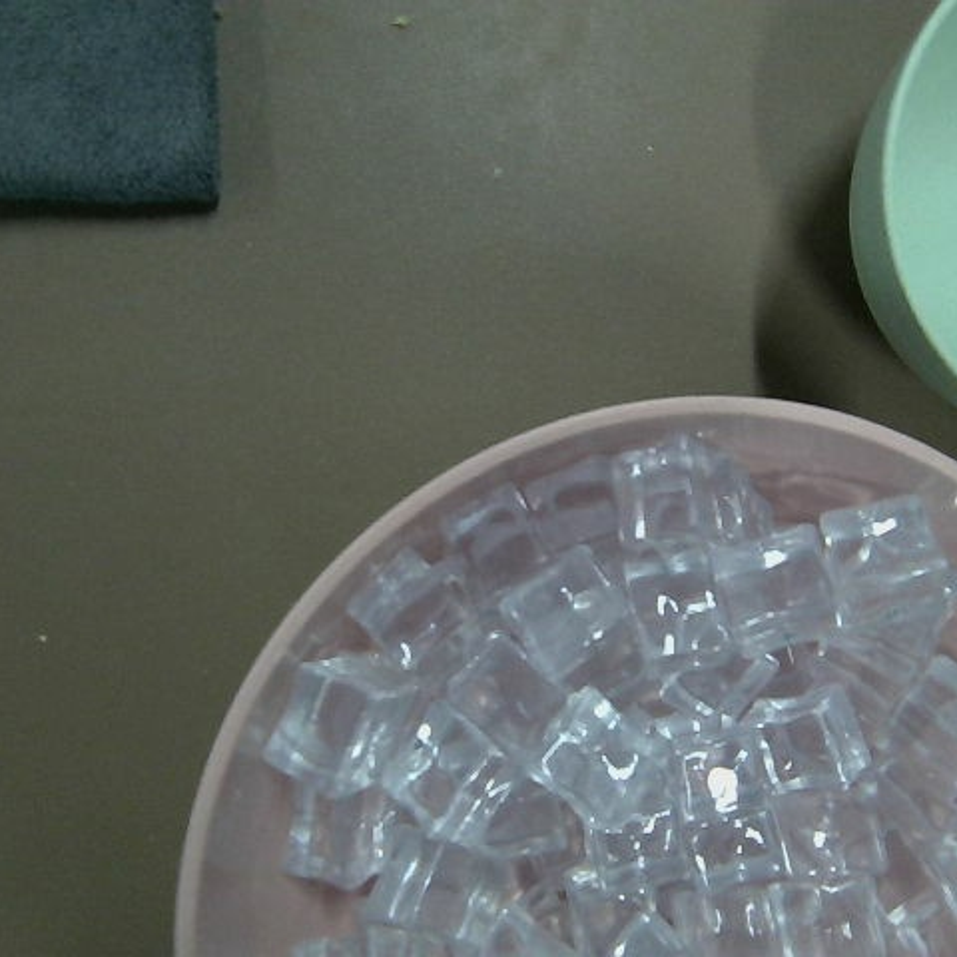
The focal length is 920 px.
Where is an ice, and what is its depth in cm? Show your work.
Location: (337, 732)
Edge pixels: (313, 785), (368, 656)
Size in pixels = √((368 − 313)² + (785 − 656)²) = 140 px
Physical size ≈ 2.9 cm
Depth = focal length × physical size ÷ size in pixels = 920 × 2.9 ÷ 140 = 19.1 cm
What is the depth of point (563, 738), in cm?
21.2
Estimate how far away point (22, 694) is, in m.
0.25
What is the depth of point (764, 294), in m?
0.28
